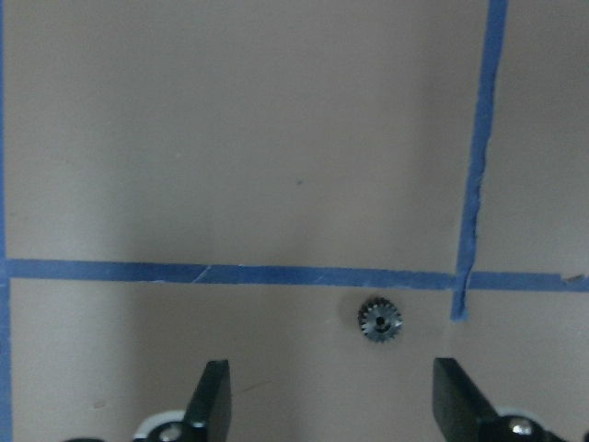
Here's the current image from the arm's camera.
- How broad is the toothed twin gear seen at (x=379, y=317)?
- Best guess: 2.1 cm.
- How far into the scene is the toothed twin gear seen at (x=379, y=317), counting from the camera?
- Looks like 22.7 cm.
